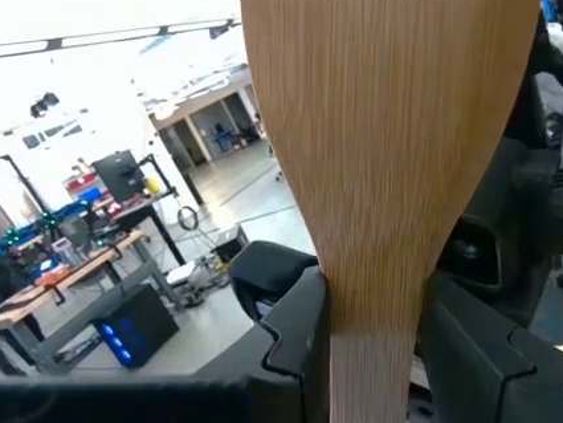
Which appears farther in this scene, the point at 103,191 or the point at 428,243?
the point at 103,191

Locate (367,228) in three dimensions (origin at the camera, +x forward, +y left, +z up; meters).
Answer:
(0.092, -0.019, -0.004)

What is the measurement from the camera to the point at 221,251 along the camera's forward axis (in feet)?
14.203

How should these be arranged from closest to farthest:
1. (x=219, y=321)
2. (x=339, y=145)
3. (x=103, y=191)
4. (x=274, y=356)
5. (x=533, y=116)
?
1. (x=274, y=356)
2. (x=339, y=145)
3. (x=533, y=116)
4. (x=219, y=321)
5. (x=103, y=191)

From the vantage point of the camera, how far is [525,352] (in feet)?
0.200

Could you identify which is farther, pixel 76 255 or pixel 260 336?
pixel 76 255

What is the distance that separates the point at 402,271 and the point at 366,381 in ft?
0.101

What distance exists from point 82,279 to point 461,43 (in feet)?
12.732

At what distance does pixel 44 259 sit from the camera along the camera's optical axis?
3.696 m

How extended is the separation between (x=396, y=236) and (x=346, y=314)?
2.2cm

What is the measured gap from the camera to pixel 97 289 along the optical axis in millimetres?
3724

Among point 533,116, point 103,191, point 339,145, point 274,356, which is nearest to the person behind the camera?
point 274,356

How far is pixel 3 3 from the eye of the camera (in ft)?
14.393

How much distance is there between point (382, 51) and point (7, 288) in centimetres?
395.3

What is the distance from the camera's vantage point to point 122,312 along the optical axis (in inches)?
135.08

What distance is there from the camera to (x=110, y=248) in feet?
12.542

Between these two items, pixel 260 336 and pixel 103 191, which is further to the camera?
pixel 103 191

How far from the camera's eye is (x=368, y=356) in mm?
100

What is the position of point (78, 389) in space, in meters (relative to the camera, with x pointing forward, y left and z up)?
(0.038, 0.017, -0.015)

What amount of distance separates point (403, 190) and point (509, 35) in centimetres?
3.6

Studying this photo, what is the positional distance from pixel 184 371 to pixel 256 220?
6.825 feet

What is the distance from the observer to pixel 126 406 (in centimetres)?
3.7

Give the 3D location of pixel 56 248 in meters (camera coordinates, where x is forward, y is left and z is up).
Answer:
(3.700, 1.789, -0.302)
